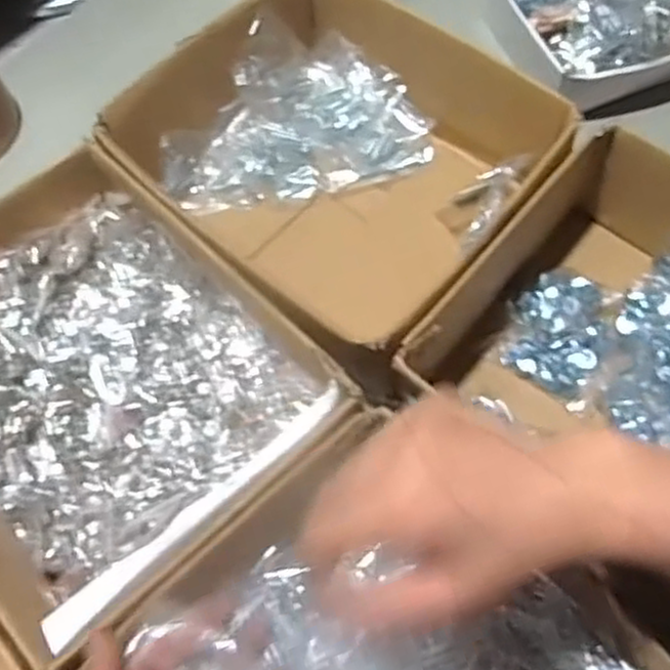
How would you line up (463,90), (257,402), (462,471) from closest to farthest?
(462,471)
(257,402)
(463,90)

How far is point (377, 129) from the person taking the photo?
0.710 m

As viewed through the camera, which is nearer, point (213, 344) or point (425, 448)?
point (425, 448)

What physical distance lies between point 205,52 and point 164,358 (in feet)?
0.880

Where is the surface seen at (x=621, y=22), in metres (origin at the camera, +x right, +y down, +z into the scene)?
(0.268, -0.293, 0.687)

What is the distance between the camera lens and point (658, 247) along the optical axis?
0.632 meters

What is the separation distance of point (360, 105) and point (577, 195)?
0.722ft

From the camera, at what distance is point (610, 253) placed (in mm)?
654

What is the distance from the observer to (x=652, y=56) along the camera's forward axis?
710 millimetres

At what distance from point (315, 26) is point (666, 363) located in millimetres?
453

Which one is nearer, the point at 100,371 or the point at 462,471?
the point at 462,471

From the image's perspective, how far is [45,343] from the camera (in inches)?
24.16

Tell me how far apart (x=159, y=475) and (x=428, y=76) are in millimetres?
409

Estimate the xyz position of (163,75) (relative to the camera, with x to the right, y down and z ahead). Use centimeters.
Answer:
(-14.6, -22.1, 64.4)

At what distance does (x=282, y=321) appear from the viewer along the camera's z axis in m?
0.527

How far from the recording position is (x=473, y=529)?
0.316 m

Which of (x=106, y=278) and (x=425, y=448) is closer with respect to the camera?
(x=425, y=448)

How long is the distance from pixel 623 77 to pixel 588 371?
0.284 metres

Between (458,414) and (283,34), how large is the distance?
479 mm

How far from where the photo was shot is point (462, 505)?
1.045 ft

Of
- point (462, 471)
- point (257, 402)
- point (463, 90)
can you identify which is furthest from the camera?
point (463, 90)

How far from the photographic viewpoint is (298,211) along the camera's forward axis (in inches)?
27.44

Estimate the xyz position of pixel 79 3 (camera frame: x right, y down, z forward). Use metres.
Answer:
(-0.290, -0.376, 0.860)
